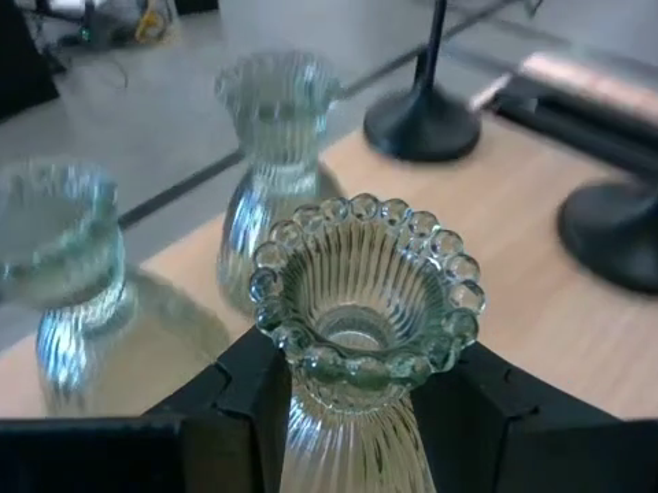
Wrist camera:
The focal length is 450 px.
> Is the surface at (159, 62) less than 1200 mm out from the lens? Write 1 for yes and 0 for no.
0
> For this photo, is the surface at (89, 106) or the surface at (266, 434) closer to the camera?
Should be the surface at (266, 434).
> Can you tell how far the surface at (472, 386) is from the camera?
Close to 70 mm.
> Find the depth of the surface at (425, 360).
Roughly 73 mm from the viewpoint.
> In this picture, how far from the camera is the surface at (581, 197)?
The camera is 223 mm from the surface at (581, 197).
